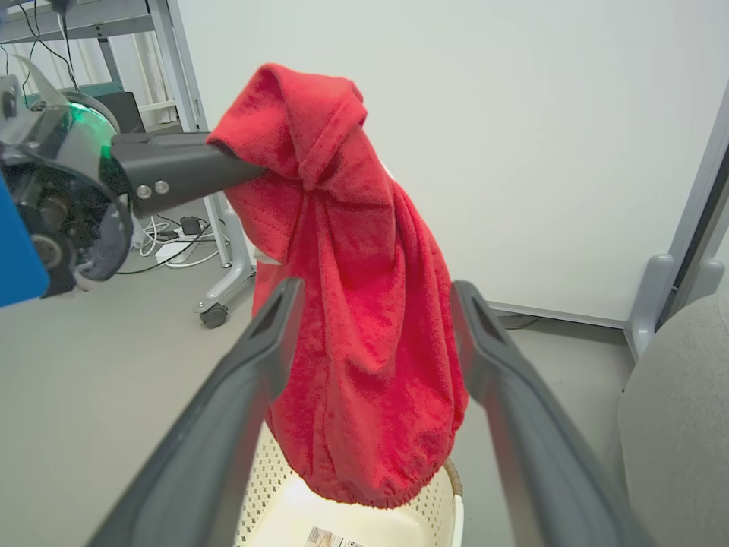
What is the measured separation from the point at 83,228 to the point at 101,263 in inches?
0.52

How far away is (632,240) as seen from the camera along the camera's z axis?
0.645 metres

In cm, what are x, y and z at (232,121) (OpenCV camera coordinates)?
(-5.0, -5.8, 14.1)

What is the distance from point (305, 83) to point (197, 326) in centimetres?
92.3

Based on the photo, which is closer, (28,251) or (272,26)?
(28,251)

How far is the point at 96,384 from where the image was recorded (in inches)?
31.43

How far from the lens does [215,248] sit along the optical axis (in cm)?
130.9

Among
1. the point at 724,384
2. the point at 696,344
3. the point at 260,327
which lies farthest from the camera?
the point at 696,344

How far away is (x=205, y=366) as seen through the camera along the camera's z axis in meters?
0.821

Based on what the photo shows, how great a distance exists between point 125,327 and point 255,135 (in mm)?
1024

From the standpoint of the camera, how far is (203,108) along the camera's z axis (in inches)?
32.49

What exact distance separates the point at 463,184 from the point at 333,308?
60.9cm

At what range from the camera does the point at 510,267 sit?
2.491ft

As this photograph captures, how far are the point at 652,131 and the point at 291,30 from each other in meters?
0.641

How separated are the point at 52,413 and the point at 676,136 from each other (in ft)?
4.050

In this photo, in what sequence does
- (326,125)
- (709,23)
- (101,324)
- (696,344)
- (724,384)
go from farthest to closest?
1. (101,324)
2. (709,23)
3. (696,344)
4. (724,384)
5. (326,125)

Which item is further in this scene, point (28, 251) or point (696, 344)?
point (696, 344)

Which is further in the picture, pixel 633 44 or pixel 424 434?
pixel 633 44

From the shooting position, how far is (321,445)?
181mm

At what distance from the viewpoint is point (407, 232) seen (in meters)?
0.170

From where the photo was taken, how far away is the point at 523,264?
74.6 cm

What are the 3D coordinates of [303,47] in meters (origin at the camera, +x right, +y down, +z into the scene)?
(-0.114, -0.419, 0.680)

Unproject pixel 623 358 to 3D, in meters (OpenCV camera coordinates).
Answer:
(0.543, 0.179, 0.747)
